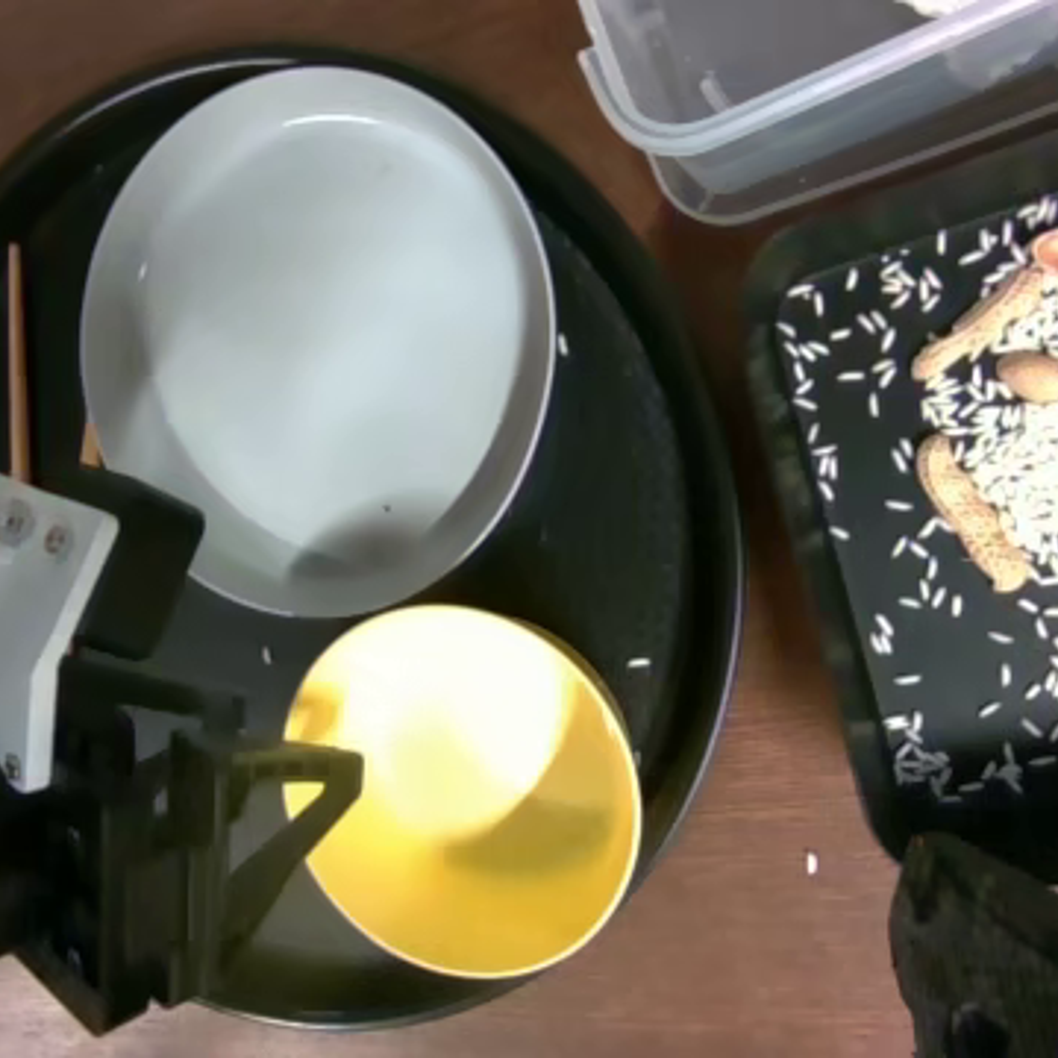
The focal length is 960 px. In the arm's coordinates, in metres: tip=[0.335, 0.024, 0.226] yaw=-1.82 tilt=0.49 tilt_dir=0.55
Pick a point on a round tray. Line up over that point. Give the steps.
Round tray: pixel (609, 559)
Going straight down, the gripper lands at: (695, 578)
Gap right in the picture ~ -0.028 m
Gap up in the picture ~ 0.004 m
Picture right, in the arm's axes = (cos(yaw), sin(yaw)) = (cos(-1.82), sin(-1.82)) = (-0.247, -0.969)
Picture up, in the arm's axes = (-sin(yaw), cos(yaw)) = (0.969, -0.247)
Move = gap right * picture right + gap up * picture up = -0.028 * (-0.247, -0.969) + 0.004 * (0.969, -0.247) = (0.011, 0.026) m
Target = tip + move = (0.335, 0.024) + (0.011, 0.026) = (0.346, 0.050) m
Length of the move = sqrt(0.011**2 + 0.026**2) = 0.028 m
Lined up to begin with (within 0.02 m)? 0.028 >= 0.02, so no
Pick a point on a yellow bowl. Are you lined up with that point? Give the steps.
Yellow bowl: pixel (474, 865)
Going straight down, the gripper lands at: (695, 578)
Gap right in the picture ~ -0.073 m
Gap up in the picture ~ -0.108 m
Picture right, in the arm's axes = (cos(yaw), sin(yaw)) = (cos(-1.82), sin(-1.82)) = (-0.247, -0.969)
Picture up, in the arm's axes = (-sin(yaw), cos(yaw)) = (0.969, -0.247)
Move = gap right * picture right + gap up * picture up = -0.073 * (-0.247, -0.969) + (-0.108) * (0.969, -0.247) = (-0.087, 0.097) m
Target = tip + move = (0.335, 0.024) + (-0.087, 0.097) = (0.248, 0.121) m
Length of the move = sqrt((-0.087)**2 + 0.097**2) = 0.130 m
Lined up (within 0.02 m)? 0.130 >= 0.02, so no
